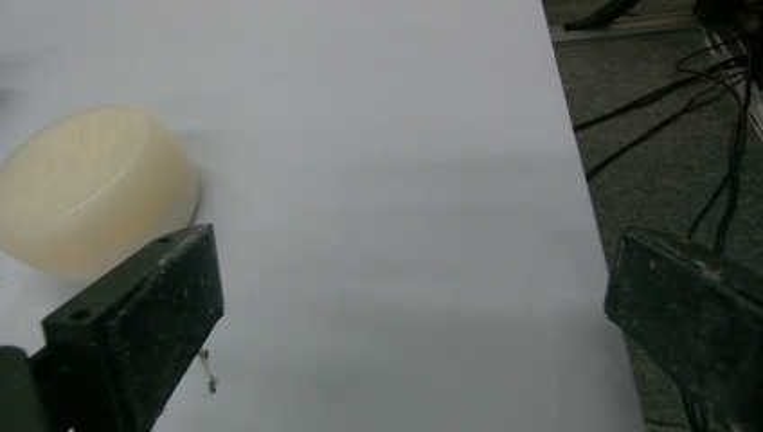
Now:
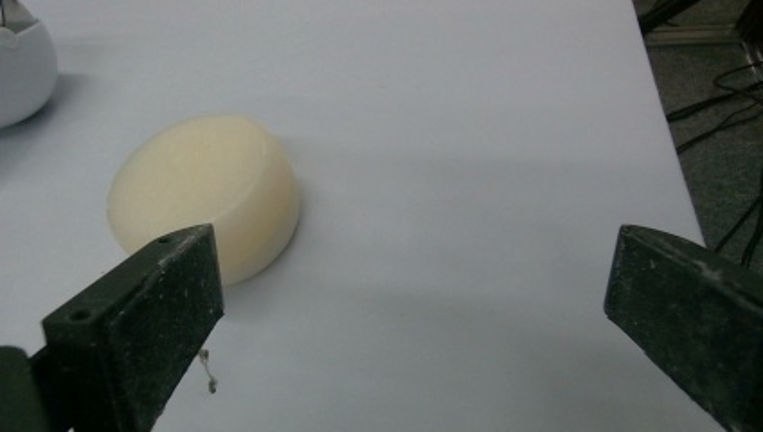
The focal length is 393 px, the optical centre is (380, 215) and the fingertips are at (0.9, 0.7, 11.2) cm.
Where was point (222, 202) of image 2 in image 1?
[89, 189]
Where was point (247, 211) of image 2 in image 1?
[117, 197]
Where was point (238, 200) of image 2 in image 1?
[107, 186]
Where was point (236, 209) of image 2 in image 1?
[102, 196]
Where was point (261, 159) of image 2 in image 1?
[139, 145]
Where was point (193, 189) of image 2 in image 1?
[64, 179]
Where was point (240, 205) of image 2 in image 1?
[109, 191]
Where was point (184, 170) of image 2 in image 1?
[59, 161]
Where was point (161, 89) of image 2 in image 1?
[78, 96]
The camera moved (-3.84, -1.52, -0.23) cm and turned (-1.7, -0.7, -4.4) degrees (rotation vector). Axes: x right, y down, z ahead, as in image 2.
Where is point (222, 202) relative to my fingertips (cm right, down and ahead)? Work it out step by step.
In image 1: (89, 189)
Lens distortion: small
With the camera's turn undone = (89, 189) rotated by (1.7, 0.7, 4.4) degrees = (99, 156)
Parallax in x = 99 - 222 = -123 px
Pixels from centre = 99 - 380 = -281 px
Depth = (focal length * move right - pixels from centre * move ahead) / parallax = (393 * (-3.84) - (-281) * (-0.23)) / (-123) = (-1509.12 - 64.63) / (-123) = -1573.75 / (-123) = 12.8 cm
Right of the camera = (x - centre x) * depth / focal length = (222 - 380) * 12.8 / 393 = -5.1 cm
Down from the camera = (y - centre y) * depth / focal length = (202 - 215) * 12.8 / 393 = -0.4 cm
From the fingertips = (right, down, depth) - fingertips = (-5.1, -0.4, 12.8) - (0.9, 0.7, 11.2) = (-6.0, -1.1, 1.6) cm
Would closing now pinch that exact spot? no
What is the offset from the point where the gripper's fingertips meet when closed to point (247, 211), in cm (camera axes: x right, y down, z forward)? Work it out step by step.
In image 1: (117, 197)
Lens distortion: small
With the camera's turn undone = (117, 197) rotated by (1.7, 0.7, 4.4) degrees = (126, 166)
Parallax in x = 126 - 247 = -121 px
Pixels from centre = 126 - 380 = -254 px
Depth = (focal length * move right - pixels from centre * move ahead) / parallax = (393 * (-3.84) - (-254) * (-0.23)) / (-121) = (-1509.12 - 58.42) / (-121) = -1567.54 / (-121) = 13.0 cm
Right of the camera = (x - centre x) * depth / focal length = (247 - 380) * 13.0 / 393 = -4.4 cm
Down from the camera = (y - centre y) * depth / focal length = (211 - 215) * 13.0 / 393 = -0.1 cm
From the fingertips = (right, down, depth) - fingertips = (-4.4, -0.1, 13.0) - (0.9, 0.7, 11.2) = (-5.3, -0.8, 1.8) cm
Would closing now pinch that exact spot? no
